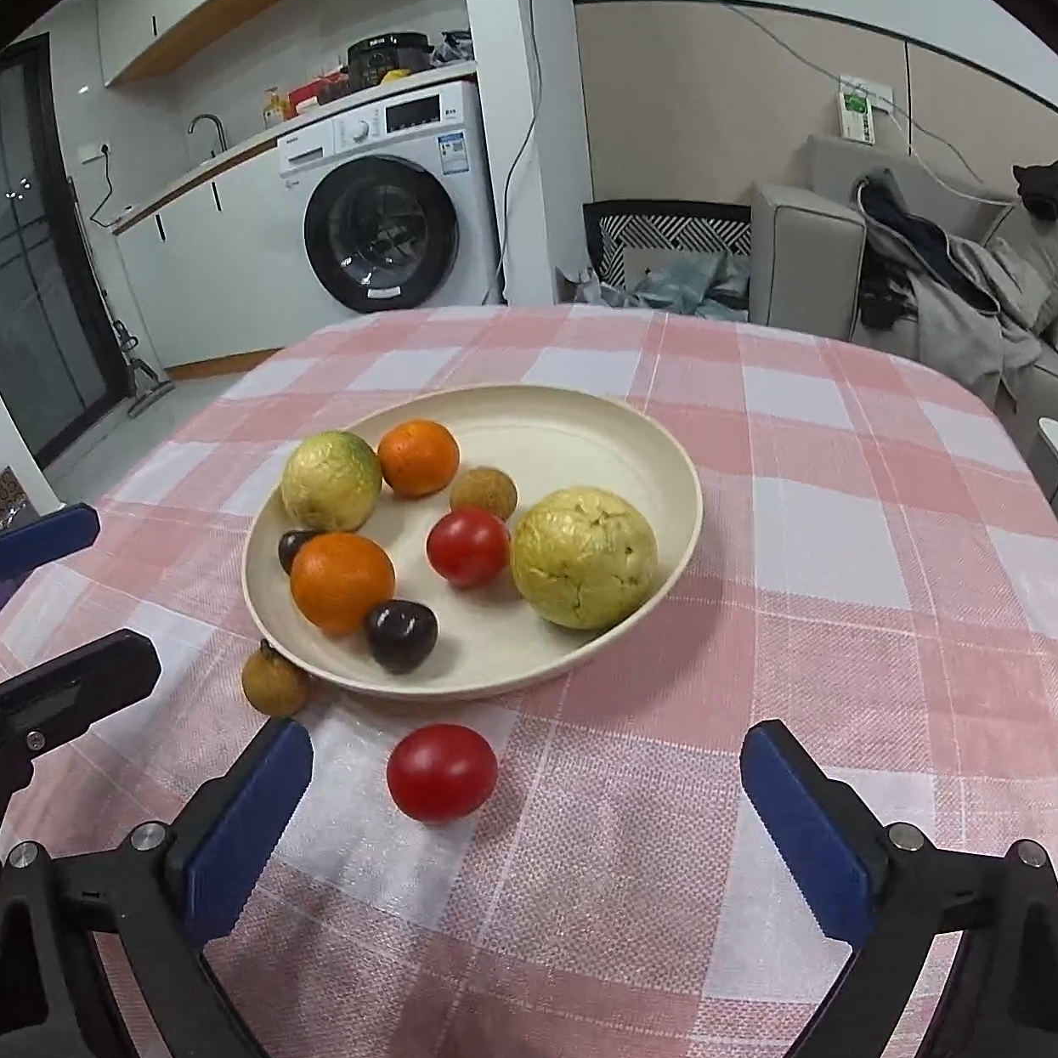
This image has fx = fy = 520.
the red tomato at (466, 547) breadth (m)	0.032
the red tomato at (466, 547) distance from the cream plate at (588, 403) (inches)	4.9
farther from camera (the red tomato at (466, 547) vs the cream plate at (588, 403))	cream plate
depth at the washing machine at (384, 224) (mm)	1284
